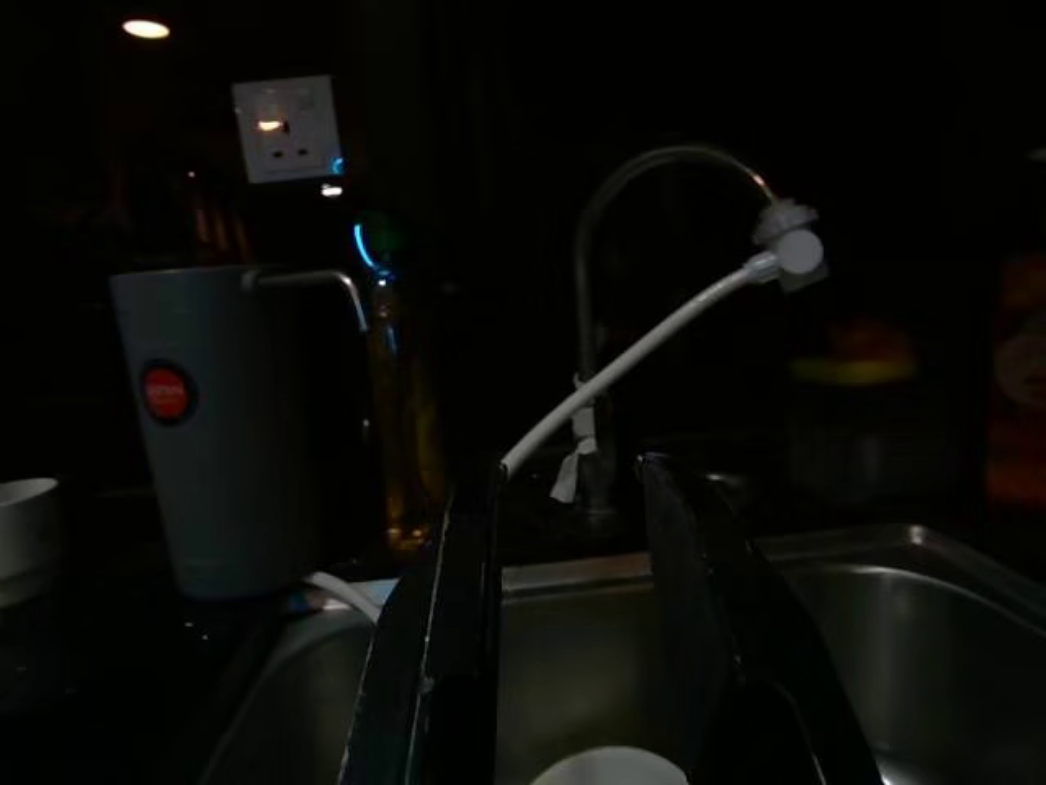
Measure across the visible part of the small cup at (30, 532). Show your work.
Actual size: about 9.9 cm
Edges: (30, 479), (30, 597)
Apparent size = 597 - 479 = 118 px
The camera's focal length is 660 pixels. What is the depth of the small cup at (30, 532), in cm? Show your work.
Depth = focal length * actual size / apparent size = 660 * 9.9 / 118 = 55.4 cm
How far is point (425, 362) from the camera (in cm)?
54.6
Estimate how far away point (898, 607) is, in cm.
45.4
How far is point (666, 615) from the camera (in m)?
0.090
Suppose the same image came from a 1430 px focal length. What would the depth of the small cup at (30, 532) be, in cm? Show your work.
Depth = focal length * actual size / apparent size = 1430 * 9.9 / 118 = 120.0 cm
